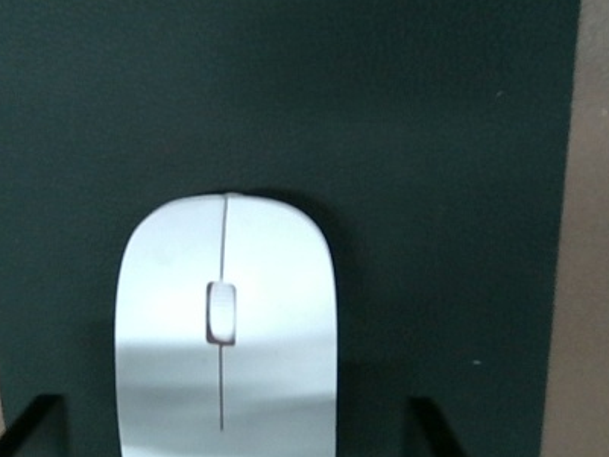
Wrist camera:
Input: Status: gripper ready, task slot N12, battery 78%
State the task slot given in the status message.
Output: N12
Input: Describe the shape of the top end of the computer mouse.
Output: The top end of the mouse is smoothly rounded, like an arch.
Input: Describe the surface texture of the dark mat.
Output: Finely grained, leather-like
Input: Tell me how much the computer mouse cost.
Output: I can't tell the mouse's price from the photo.
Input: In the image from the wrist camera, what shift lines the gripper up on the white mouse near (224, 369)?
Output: Left 0.1 cm, then up 2.4 cm.
